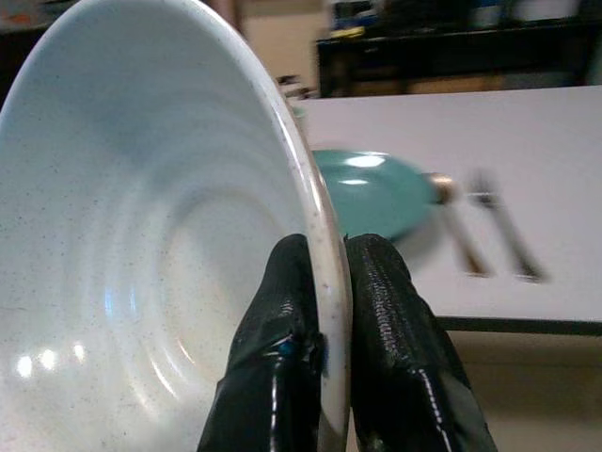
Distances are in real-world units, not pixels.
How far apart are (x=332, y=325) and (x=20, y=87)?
0.141m

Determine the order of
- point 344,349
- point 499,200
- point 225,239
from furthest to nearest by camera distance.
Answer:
point 499,200 > point 225,239 > point 344,349

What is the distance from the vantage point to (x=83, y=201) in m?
0.154

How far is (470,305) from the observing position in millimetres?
284

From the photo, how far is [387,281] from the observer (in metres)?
0.068

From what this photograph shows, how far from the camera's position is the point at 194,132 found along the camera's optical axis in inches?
4.93

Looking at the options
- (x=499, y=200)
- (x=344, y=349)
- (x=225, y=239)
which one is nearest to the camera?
(x=344, y=349)

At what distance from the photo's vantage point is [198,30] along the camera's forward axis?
79mm

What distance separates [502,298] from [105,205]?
0.275 meters

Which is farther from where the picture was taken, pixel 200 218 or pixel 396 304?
pixel 200 218

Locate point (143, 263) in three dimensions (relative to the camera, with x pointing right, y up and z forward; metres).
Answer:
(-0.063, -0.017, 0.152)

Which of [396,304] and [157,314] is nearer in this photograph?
[396,304]

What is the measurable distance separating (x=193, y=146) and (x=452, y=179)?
392mm

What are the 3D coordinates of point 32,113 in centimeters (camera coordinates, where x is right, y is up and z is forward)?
(-9.6, 3.9, 13.7)

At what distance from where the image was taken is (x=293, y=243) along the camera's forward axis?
0.249ft

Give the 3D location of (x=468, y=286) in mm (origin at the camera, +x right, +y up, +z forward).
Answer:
(133, -51, 300)

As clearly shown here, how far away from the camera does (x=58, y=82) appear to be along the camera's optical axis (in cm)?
13.1

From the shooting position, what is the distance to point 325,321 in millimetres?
62

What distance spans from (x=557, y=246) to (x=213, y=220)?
0.327 m

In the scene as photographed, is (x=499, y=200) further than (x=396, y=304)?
Yes

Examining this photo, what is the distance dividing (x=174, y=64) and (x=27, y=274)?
0.109 metres

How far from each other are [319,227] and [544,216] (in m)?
0.392

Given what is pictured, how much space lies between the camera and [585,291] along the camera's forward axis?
0.941 ft
